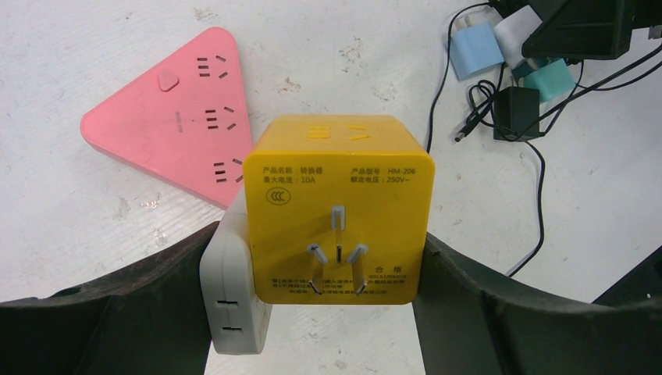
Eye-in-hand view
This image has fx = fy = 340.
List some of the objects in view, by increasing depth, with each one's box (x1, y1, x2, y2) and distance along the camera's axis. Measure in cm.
1. pink triangular power strip: [81, 27, 252, 207]; 25.3 cm
2. blue charger: [449, 23, 504, 80]; 31.9 cm
3. black power adapter: [493, 87, 541, 141]; 32.6 cm
4. teal charger: [521, 59, 576, 103]; 33.5 cm

